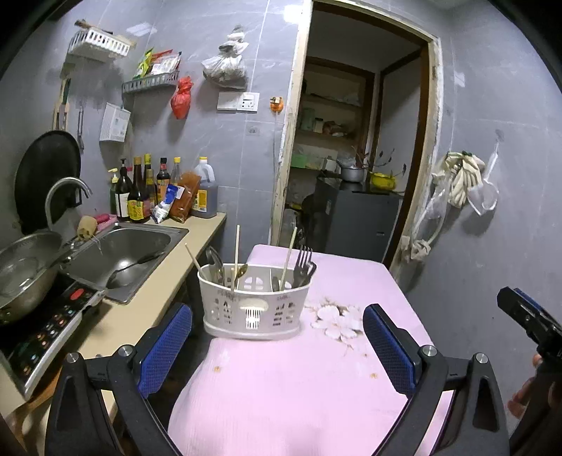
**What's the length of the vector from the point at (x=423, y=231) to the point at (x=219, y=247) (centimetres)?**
104.4 cm.

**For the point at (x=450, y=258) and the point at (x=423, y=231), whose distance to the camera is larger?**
The point at (x=423, y=231).

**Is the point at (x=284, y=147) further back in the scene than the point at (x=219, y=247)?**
No.

